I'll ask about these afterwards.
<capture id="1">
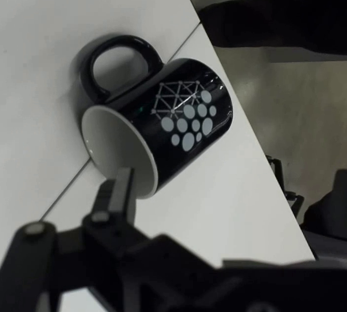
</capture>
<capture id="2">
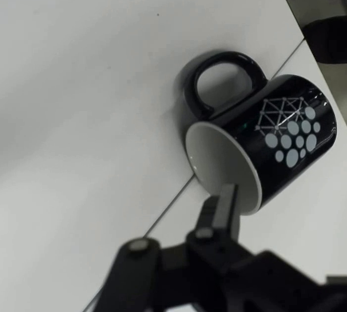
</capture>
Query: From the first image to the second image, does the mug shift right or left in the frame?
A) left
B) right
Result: B) right
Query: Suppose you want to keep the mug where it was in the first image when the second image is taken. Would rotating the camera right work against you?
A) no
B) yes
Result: A) no
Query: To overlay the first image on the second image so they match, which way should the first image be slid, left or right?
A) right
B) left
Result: A) right
